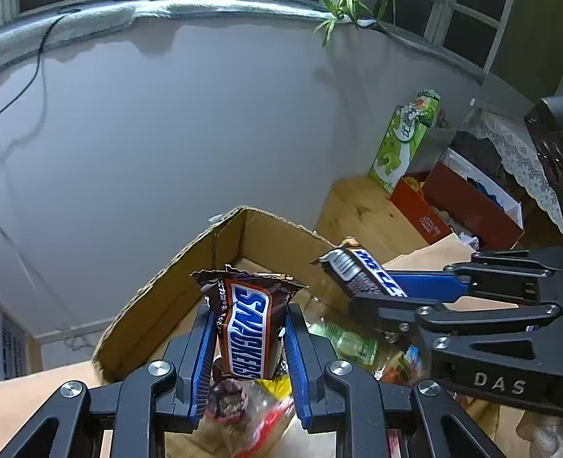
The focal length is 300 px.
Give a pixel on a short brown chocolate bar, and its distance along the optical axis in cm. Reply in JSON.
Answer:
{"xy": [248, 330], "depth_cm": 9.8}

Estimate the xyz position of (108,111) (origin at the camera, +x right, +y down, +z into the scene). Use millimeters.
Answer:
(-272, -192, 385)

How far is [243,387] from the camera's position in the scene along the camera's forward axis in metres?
0.16

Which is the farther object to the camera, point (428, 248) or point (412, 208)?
point (412, 208)

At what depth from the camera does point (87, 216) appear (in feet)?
1.61

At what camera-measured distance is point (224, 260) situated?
0.792 feet

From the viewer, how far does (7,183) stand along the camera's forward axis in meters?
0.35

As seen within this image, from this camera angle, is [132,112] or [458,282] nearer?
[458,282]

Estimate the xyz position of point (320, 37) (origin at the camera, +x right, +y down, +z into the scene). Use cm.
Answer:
(8.4, -36.3, 47.3)

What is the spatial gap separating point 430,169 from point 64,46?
91.4cm

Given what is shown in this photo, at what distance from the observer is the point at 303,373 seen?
0.08 metres

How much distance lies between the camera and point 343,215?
0.81 meters

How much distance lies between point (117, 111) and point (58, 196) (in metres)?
0.20

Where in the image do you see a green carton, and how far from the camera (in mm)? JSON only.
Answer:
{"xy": [404, 138], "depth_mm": 733}

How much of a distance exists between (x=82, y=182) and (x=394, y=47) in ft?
2.38

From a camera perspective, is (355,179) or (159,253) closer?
(159,253)

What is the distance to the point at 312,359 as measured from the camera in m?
0.08

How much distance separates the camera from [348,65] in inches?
21.76

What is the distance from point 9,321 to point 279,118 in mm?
888

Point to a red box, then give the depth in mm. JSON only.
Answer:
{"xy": [438, 205], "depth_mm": 714}
